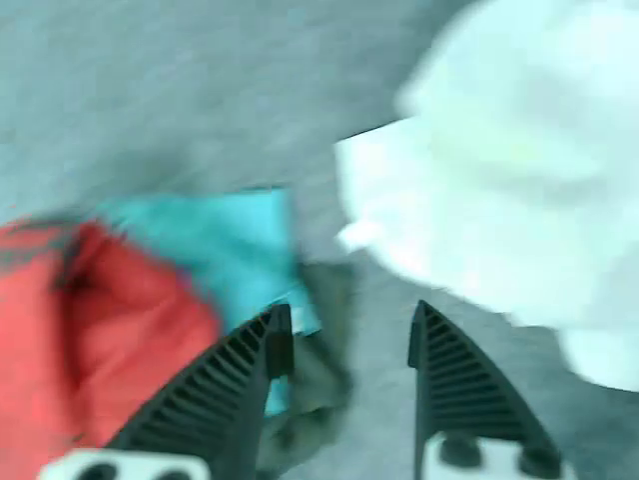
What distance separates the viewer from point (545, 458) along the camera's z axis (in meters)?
0.076

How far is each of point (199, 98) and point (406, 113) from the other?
5.20 inches

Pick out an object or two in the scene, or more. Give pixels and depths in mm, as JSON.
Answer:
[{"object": "teal shirt", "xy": [210, 235], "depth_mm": 281}, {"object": "dark shirt", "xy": [325, 376], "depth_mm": 269}, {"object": "red shirt", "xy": [99, 330], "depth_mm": 211}]

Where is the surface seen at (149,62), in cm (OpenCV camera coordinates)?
(-11.0, -11.7, 29.7)

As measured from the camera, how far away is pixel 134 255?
0.234 metres

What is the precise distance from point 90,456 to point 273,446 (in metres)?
0.206

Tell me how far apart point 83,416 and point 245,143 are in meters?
0.172

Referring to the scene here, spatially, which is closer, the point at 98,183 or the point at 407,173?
the point at 407,173

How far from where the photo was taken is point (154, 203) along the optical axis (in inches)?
11.58

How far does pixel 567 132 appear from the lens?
0.803ft

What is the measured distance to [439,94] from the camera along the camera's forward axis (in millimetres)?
259

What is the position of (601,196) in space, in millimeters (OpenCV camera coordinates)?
(152, -24, 242)

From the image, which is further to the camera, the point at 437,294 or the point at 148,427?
the point at 437,294

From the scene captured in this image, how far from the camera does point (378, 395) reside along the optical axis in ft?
0.887

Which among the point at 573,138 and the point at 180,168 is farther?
the point at 180,168

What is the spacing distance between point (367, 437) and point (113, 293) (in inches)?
6.61

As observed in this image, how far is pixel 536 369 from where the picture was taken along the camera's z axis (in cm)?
25.1

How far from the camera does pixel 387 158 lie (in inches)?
10.46
